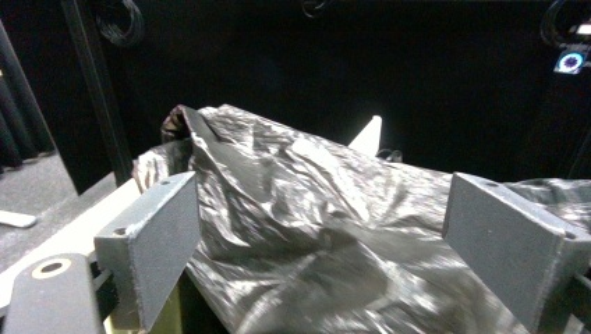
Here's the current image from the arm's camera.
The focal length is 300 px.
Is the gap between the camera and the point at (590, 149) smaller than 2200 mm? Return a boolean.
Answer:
true
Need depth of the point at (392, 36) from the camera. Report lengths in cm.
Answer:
114.5 cm
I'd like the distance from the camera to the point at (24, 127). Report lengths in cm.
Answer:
200.6 cm
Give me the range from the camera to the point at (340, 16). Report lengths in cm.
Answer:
114.8 cm
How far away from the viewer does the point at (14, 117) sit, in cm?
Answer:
193.9 cm
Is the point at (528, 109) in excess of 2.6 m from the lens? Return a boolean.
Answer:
false
